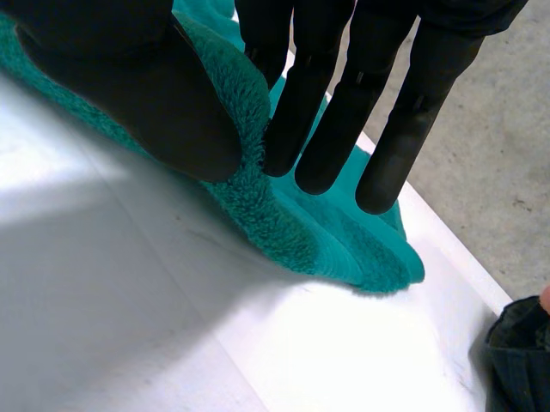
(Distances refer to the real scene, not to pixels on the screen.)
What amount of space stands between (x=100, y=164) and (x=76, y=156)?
0.010 m

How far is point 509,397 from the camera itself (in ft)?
0.808

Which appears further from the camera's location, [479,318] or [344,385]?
[479,318]

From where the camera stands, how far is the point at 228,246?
173mm

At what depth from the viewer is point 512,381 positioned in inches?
9.46

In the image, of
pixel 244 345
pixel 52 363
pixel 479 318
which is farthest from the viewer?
pixel 479 318

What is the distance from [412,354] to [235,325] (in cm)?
14.4

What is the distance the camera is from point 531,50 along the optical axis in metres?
0.487

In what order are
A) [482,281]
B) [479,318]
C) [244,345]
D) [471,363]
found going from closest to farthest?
[244,345] → [471,363] → [479,318] → [482,281]

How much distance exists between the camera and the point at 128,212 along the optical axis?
14.5 cm

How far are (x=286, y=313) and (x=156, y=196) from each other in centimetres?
8.6

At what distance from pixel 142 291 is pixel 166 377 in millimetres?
32

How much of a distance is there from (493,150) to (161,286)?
57.5 centimetres

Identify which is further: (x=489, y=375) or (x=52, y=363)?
(x=489, y=375)

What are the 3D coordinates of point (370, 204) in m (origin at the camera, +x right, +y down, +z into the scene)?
(0.037, 0.001, 0.126)

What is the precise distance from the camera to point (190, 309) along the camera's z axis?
135mm

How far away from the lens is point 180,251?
0.151m

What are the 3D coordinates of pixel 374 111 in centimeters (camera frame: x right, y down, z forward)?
(18.3, -16.5, 60.6)

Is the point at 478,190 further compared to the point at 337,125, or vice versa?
the point at 478,190

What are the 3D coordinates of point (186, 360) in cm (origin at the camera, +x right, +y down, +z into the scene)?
(-3.0, 5.6, 12.0)

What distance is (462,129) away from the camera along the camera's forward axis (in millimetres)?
548

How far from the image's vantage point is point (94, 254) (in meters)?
0.123

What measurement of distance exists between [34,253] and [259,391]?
0.311ft
